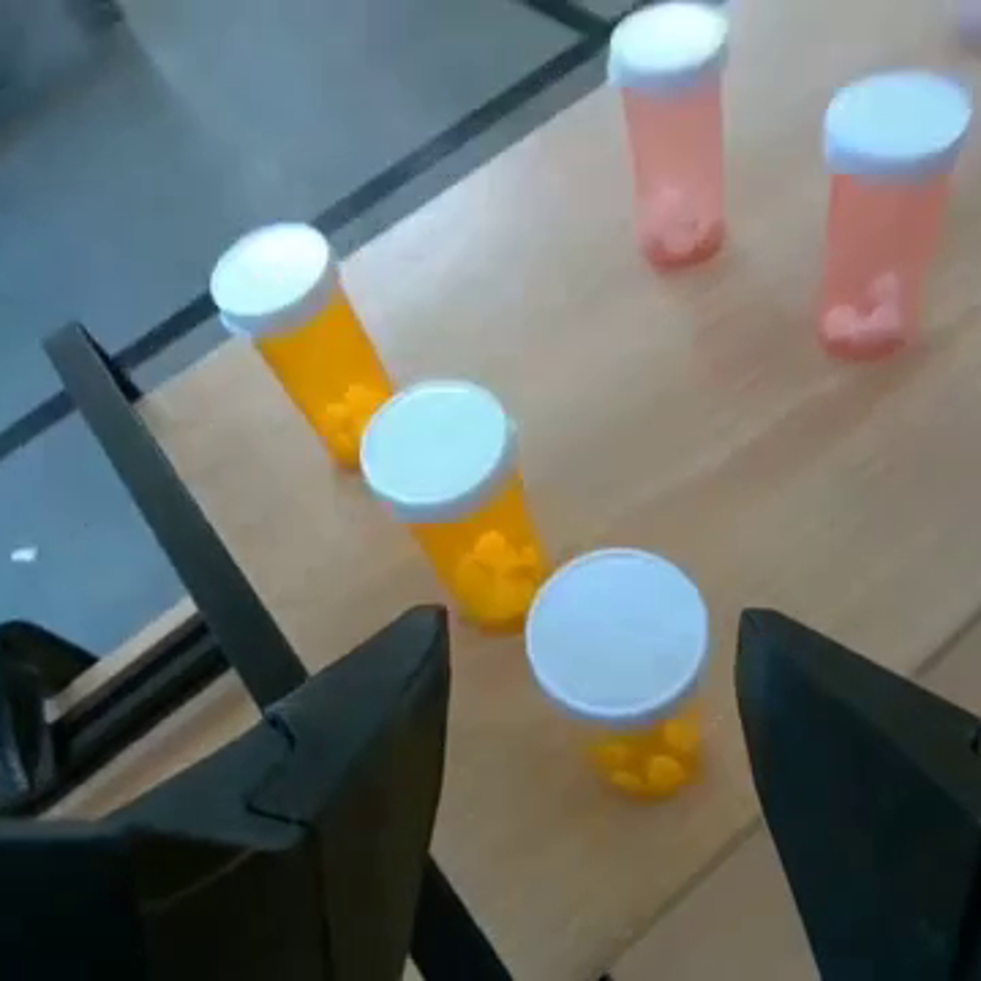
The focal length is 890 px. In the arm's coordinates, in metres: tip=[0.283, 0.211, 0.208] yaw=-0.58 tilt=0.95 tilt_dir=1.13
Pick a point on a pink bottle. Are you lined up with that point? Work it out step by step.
Pink bottle: at (900, 110)
Going straight down, the gripper lands at: (632, 719)
Error right in the image ~ 0.066 m
Error up in the image ~ 0.126 m
Image right, in the arm's axes = (cos(yaw), sin(yaw)) = (cos(-0.58), sin(-0.58)) = (0.836, -0.548)
Image up, in the arm's axes = (-sin(yaw), cos(yaw)) = (0.548, 0.836)
Move = error right * image right + error up * image up = 0.066 * (0.836, -0.548) + 0.126 * (0.548, 0.836) = (0.124, 0.069) m
New position = tip + move = (0.283, 0.211) + (0.124, 0.069) = (0.407, 0.280) m
Distance to move = sqrt(0.124**2 + 0.069**2) = 0.142 m
Lined up (within 0.02 m)? 0.142 >= 0.02, so no
